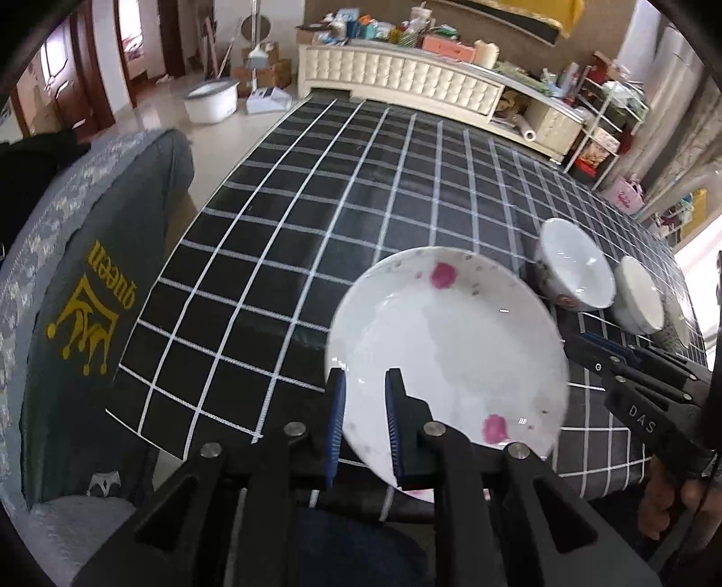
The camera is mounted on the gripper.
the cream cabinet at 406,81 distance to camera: 115.8 cm
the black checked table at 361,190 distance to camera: 29.7 cm
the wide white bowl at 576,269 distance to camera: 25.9 cm
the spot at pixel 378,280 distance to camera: 19.6 cm
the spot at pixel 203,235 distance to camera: 24.4 cm
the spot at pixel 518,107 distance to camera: 129.4 cm
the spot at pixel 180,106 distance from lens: 128.7 cm
